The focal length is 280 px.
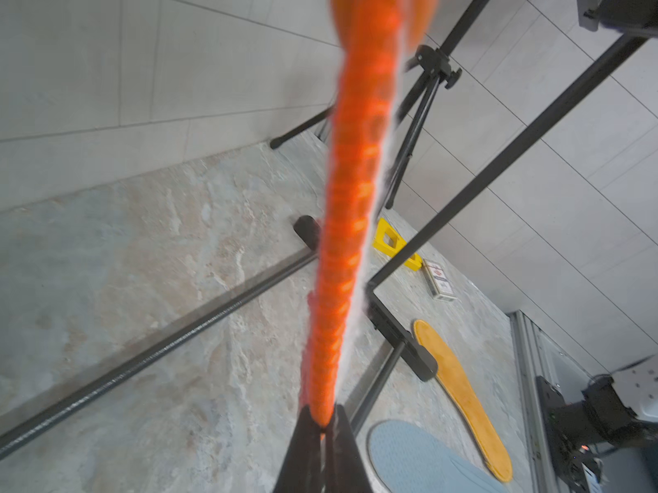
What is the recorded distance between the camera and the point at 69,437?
0.624 ft

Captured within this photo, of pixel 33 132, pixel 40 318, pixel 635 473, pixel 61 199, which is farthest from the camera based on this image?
pixel 635 473

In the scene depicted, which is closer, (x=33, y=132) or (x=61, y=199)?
(x=33, y=132)

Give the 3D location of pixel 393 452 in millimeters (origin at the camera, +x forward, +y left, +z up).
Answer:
(315, -76, -227)

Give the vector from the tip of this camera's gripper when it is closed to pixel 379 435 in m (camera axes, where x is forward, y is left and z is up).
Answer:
(0.225, -0.061, -0.156)

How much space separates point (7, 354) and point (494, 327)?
0.77 m

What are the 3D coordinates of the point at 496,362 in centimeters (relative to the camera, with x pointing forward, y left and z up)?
(55.6, -34.2, -22.4)

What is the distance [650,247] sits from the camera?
0.60 m

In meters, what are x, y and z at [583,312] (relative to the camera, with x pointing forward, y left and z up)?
(0.711, -0.659, -0.162)

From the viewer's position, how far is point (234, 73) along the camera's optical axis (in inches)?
15.26

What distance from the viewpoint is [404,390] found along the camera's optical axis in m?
0.38

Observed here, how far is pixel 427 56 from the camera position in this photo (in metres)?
0.42

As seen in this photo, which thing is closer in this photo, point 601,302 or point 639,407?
point 639,407

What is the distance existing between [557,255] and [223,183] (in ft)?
2.57

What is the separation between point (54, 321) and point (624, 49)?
495mm

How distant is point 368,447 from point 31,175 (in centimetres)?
42.9

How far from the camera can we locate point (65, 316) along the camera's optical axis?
23.1cm

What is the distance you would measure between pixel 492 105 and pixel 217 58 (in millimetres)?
577

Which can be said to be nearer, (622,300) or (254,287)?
(254,287)

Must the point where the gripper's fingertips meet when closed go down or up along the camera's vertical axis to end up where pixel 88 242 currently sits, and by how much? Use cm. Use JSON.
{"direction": "up", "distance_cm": 5.8}

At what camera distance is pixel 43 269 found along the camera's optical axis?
0.799 feet

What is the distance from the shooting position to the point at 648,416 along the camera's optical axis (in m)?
0.40

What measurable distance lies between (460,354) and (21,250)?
61.1 cm

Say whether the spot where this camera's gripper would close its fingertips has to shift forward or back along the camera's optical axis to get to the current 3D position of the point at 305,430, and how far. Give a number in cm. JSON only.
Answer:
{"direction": "back", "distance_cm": 1.8}

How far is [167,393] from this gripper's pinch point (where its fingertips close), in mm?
213

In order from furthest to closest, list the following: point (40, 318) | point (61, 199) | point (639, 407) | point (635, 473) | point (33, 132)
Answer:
point (635, 473) → point (639, 407) → point (61, 199) → point (33, 132) → point (40, 318)

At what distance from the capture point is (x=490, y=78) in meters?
0.61
